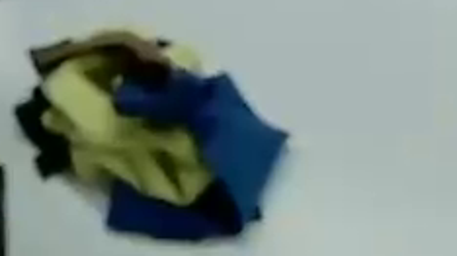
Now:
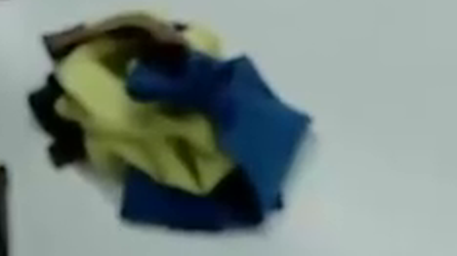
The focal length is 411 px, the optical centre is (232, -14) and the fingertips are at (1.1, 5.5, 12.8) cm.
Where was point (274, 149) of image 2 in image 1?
[253, 163]
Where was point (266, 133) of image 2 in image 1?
[245, 148]
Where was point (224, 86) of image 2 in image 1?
[205, 103]
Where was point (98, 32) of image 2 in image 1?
[84, 48]
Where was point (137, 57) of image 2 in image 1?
[122, 74]
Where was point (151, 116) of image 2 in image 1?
[135, 130]
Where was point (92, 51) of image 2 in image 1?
[78, 66]
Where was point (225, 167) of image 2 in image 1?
[206, 179]
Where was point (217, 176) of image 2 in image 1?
[199, 189]
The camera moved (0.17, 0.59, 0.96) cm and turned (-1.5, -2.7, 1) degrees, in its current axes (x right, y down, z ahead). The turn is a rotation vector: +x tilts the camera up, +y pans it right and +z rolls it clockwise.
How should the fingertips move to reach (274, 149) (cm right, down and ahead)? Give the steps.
In image 1: (253, 163)
Lens distortion: too large to triangulate
Depth ≈ 21.7 cm
Right of the camera ≈ 2.3 cm
Down from the camera ≈ 9.2 cm
From the fingertips = (right, down, depth) − fingertips = (2.3, 9.2, 21.7) − (1.1, 5.5, 12.8) = (1.2, 3.7, 8.9) cm
Between the fingers? no
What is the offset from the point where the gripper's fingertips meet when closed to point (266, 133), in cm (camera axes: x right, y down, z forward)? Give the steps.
In image 1: (245, 148)
Lens distortion: small
Corrected for the turn = (245, 148) rotated by (1.5, 2.7, -1) degrees = (267, 136)
Parallax in y = 136 − 133 = 3 px, too small to triangulate
Depth ≈ 21.9 cm
Right of the camera ≈ 1.9 cm
Down from the camera ≈ 8.3 cm
From the fingertips = (right, down, depth) − fingertips = (1.9, 8.3, 21.9) − (1.1, 5.5, 12.8) = (0.8, 2.8, 9.1) cm
Between the fingers? no
